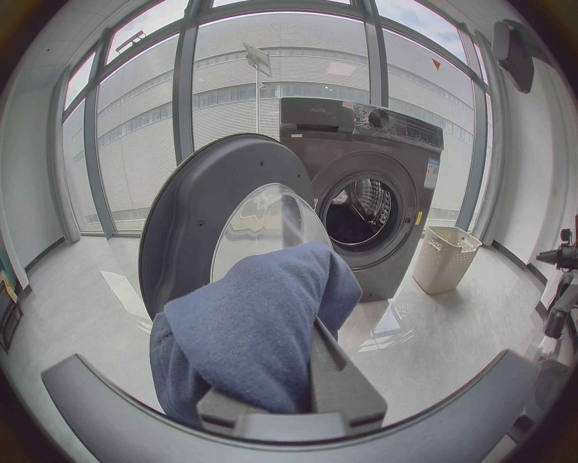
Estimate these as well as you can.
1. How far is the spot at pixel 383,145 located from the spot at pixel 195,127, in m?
roughly 1.348 m
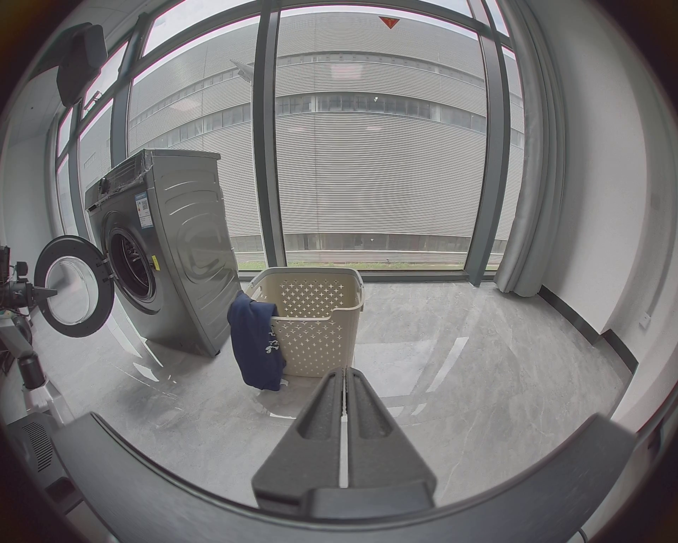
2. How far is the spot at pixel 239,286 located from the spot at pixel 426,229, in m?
roughly 1.259 m
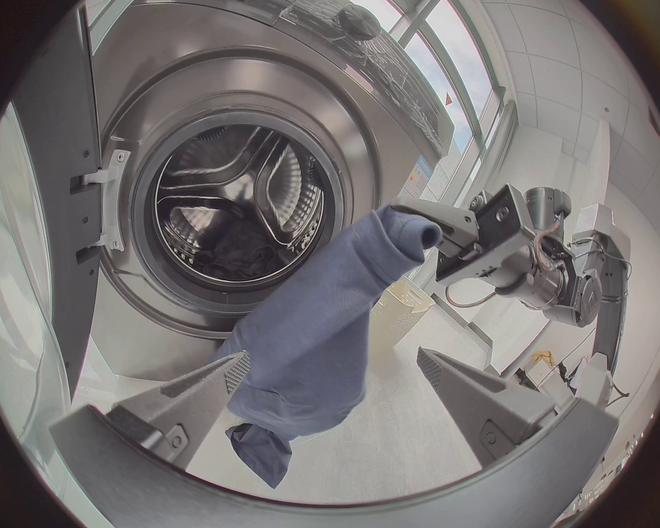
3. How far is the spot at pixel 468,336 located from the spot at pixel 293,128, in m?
roughly 2.462 m
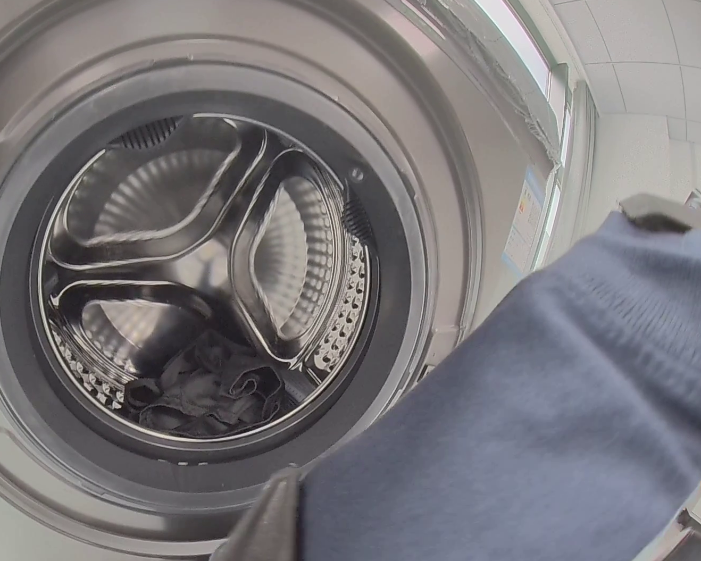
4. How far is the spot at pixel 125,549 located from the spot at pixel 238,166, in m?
roughly 0.499 m
